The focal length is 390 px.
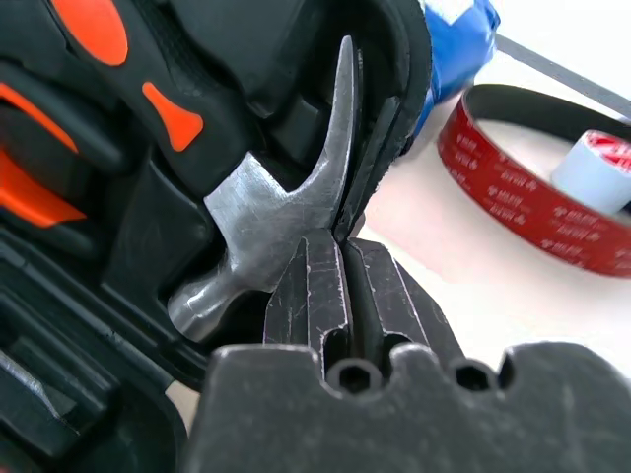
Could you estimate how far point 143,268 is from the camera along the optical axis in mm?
128

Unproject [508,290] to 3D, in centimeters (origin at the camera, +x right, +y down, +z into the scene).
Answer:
(12.2, 3.6, 24.2)

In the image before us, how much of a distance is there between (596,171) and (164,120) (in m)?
0.342

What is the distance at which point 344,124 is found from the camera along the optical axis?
0.303 feet

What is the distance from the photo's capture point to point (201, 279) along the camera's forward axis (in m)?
0.122

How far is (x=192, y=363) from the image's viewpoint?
0.129 m

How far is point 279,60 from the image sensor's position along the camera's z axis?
103 mm

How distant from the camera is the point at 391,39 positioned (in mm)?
84

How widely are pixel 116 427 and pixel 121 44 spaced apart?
0.121 meters

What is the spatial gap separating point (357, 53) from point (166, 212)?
0.263 ft

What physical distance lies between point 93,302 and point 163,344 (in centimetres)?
3.6

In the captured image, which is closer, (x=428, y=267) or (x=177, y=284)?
(x=177, y=284)

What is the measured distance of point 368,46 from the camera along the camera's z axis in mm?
89

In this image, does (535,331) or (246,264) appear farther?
(535,331)

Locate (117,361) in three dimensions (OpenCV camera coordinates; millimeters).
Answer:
(-68, 45, 136)

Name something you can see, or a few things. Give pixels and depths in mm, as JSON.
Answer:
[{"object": "hammer", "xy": [267, 232], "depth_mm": 107}]

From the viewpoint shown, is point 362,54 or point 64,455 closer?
point 362,54

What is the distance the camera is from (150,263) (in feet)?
0.415
